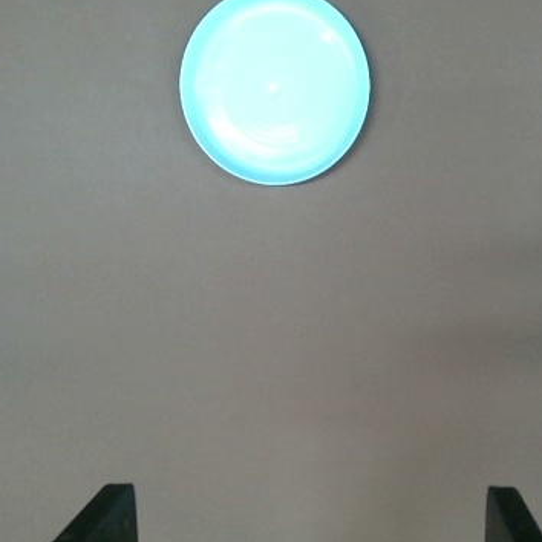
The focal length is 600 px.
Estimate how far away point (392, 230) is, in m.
0.61
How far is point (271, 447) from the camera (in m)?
0.66
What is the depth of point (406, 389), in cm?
64.1
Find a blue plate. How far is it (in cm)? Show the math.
Position in the image: (273, 71)
Endpoints: (205, 16), (343, 153)
Span in the image = sqrt((343 - 205)^2 + (153 - 16)^2) = 194 px
Actual span: about 18.5 cm
Depth = focal length * actual span / span in the image = 600 * 18.5 / 194 = 57.2 cm
